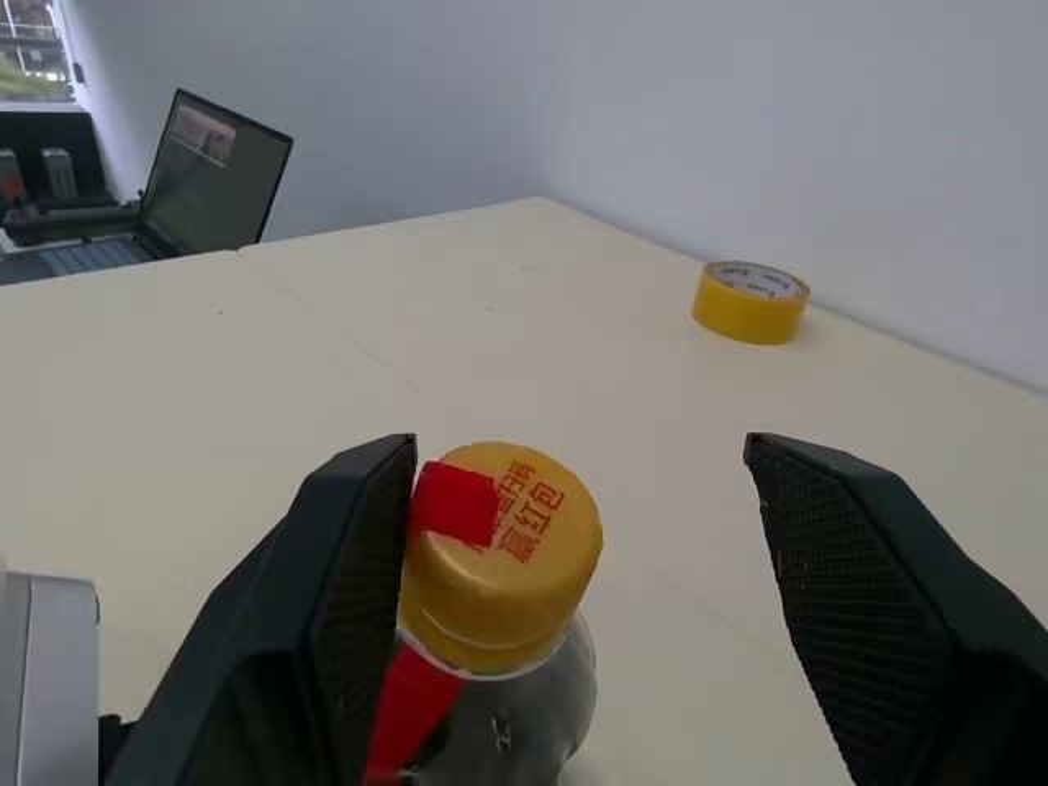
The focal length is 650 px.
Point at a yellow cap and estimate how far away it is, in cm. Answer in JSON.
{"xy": [488, 609], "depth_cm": 9.4}
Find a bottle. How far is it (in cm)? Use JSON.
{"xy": [493, 670], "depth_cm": 10.4}
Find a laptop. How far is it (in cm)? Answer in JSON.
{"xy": [220, 162], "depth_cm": 87.0}
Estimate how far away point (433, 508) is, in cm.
9.2
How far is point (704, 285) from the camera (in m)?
0.575
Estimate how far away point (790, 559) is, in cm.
8.9
